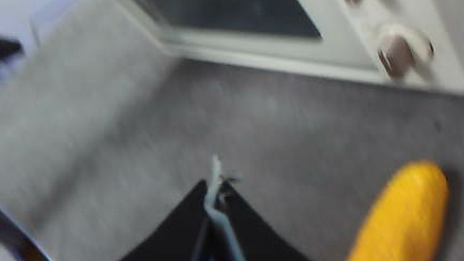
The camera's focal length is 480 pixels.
For the fingers to line up with the corn at (398, 226), the hand should shift 11.1 cm to the right.
Relative to where the jaws point in the wrist view, the corn at (398, 226) is 10.5 cm down.
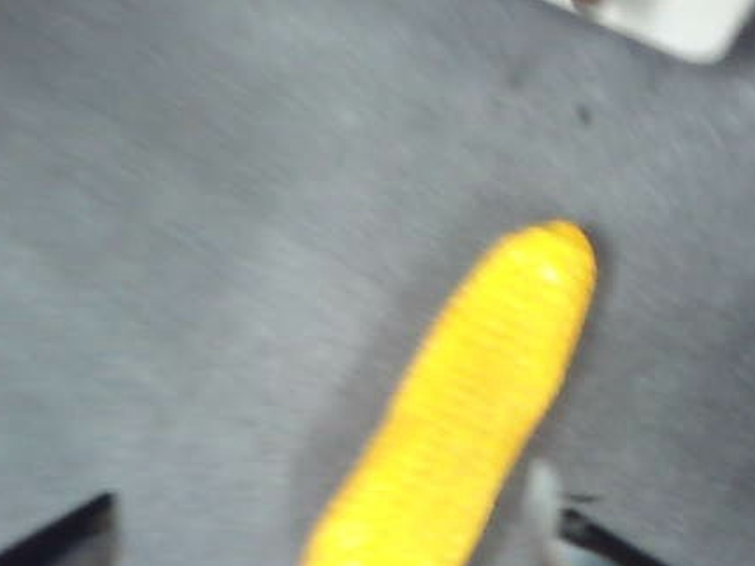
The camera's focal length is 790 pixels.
For the fingers to line up with the corn at (452, 424), the hand should shift 3.2 cm to the right.
